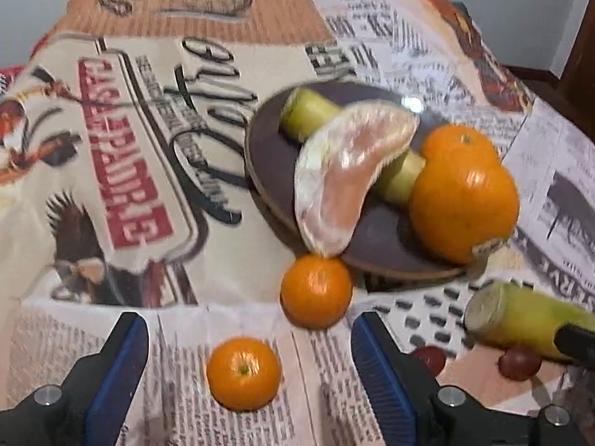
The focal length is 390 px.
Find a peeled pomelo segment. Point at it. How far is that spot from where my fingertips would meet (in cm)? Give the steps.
Where the fingertips would meet: pixel (251, 320), depth ≈ 13.1 cm
Peeled pomelo segment: pixel (339, 161), depth ≈ 20.5 cm
Forward = object depth - fingertip depth = 20.5 - 13.1 = 7.4 cm
Right of the fingertips ≈ 4.7 cm
Down from the fingertips ≈ -6.6 cm
Total distance = sqrt(forward^2 + right^2 + down^2) = sqrt(7.4^2 + 4.7^2 + (-6.6)^2) = 11.0 cm
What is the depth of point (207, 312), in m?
0.200
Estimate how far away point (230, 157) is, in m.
0.268
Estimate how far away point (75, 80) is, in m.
0.326
